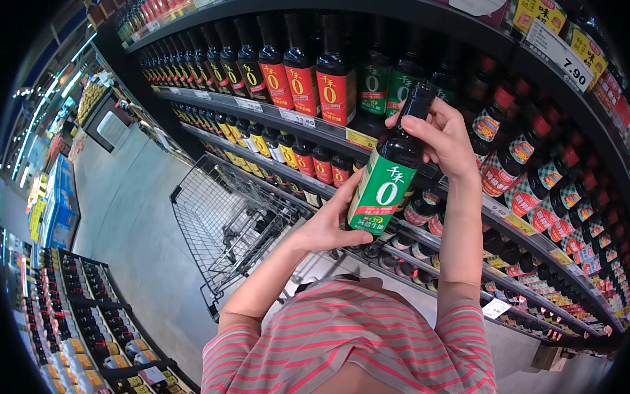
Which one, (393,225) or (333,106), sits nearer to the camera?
(333,106)

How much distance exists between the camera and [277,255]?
333 millimetres

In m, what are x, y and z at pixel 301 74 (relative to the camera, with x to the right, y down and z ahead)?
(-0.025, -0.216, 0.332)

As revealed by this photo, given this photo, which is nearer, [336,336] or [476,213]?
[336,336]

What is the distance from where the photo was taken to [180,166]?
1876mm

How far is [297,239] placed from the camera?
12.85 inches

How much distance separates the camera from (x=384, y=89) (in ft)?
1.133

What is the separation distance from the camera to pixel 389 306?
285 mm

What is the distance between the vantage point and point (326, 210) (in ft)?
1.031

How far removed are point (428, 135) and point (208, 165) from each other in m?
1.164

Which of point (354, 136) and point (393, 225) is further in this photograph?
point (393, 225)

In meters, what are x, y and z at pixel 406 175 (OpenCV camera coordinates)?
(0.116, -0.028, 0.254)

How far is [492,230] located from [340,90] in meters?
0.496

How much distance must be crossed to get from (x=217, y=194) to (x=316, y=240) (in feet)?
3.468

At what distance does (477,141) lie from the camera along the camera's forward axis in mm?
269

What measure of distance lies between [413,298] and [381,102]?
1.121 meters

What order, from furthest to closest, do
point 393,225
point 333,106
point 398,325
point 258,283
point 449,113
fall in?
point 393,225, point 333,106, point 258,283, point 398,325, point 449,113

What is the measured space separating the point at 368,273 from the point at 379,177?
121.6 centimetres

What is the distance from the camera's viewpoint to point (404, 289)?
1229mm

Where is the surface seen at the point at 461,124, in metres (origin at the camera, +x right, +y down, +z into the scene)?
(0.180, -0.094, 0.209)

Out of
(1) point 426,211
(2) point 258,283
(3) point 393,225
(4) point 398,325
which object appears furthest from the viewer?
(3) point 393,225

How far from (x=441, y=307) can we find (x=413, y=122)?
0.302 m

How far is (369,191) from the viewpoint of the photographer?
0.914ft
